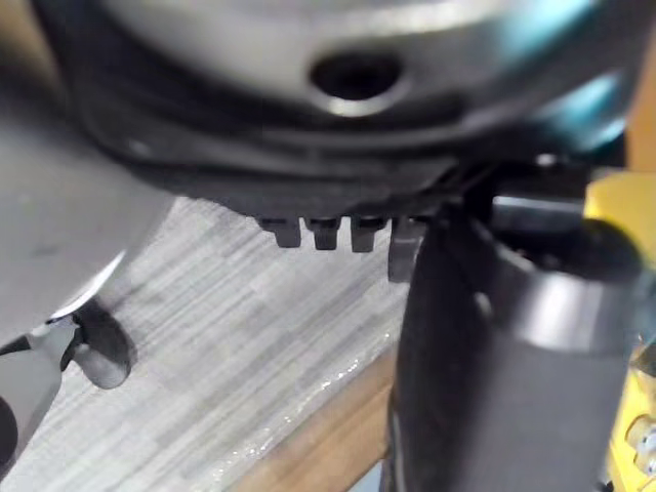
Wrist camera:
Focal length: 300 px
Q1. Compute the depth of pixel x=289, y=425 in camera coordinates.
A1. It's roughly 27.7 inches from the lens.

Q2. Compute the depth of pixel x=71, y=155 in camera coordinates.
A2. It's roughly 3.0 inches from the lens.

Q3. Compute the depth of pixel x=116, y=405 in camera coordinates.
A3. It's roughly 23.7 inches from the lens.

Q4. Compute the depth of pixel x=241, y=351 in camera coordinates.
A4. It's roughly 25.3 inches from the lens.

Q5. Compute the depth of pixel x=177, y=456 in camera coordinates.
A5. It's roughly 26.1 inches from the lens.

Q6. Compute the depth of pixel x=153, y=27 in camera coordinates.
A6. It's roughly 1.5 inches from the lens.

